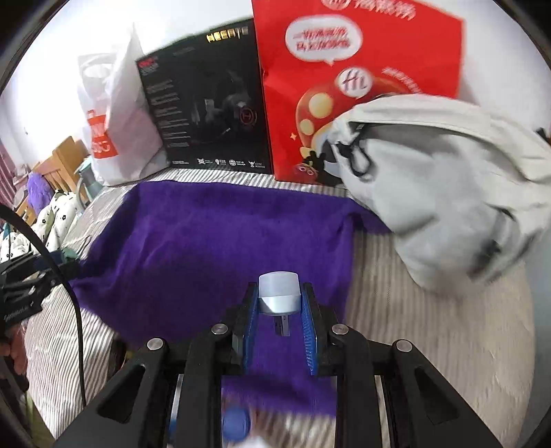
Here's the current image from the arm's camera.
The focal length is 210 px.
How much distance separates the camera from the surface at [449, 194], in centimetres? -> 11.4
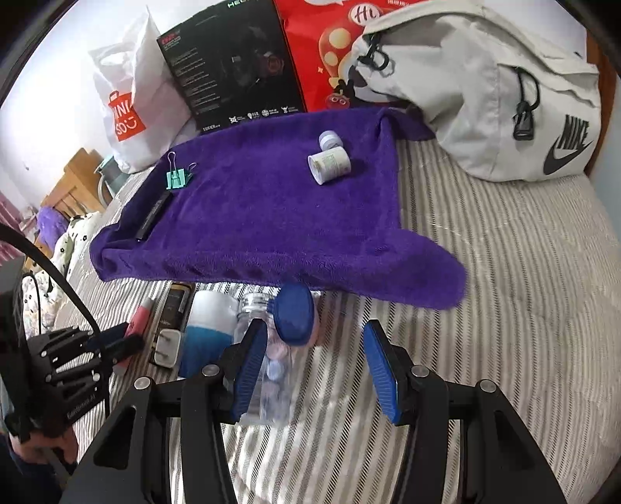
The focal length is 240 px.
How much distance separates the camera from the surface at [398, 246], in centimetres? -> 12.4
